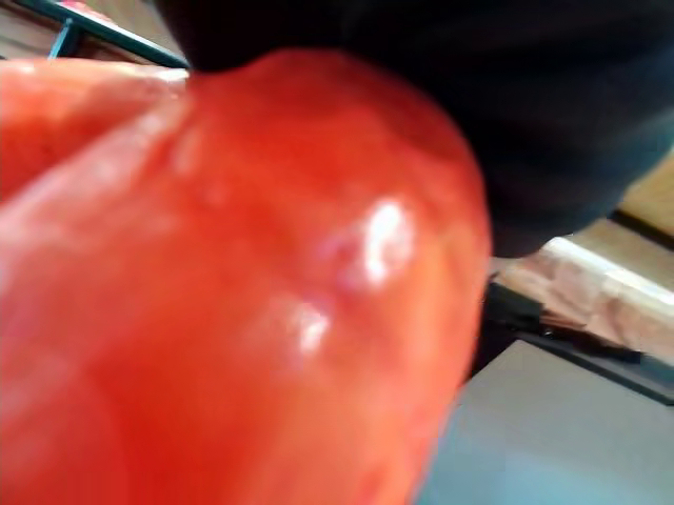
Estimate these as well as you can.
**Question:** Estimate the camera's range to the orange-red carrot at column 242, row 295.
**Answer:** around 4.9 cm

**Question:** the camera and point column 422, row 144 more than 10 cm apart?
**Answer:** no

**Question:** Point column 341, row 123 — depth?
**Answer:** around 6.1 cm

**Question:** From the orange-red carrot at column 242, row 295, how far is point column 283, row 374?
**Answer:** around 2.0 cm

**Question:** what's the real distance point column 464, row 193 to point column 341, row 123
**Answer:** around 3.0 cm

**Question:** For this image, determine the depth of point column 445, row 308.
**Answer:** around 7.2 cm

**Question:** What's the z-distance of point column 283, row 374 from the camera?
**Answer:** around 6.1 cm

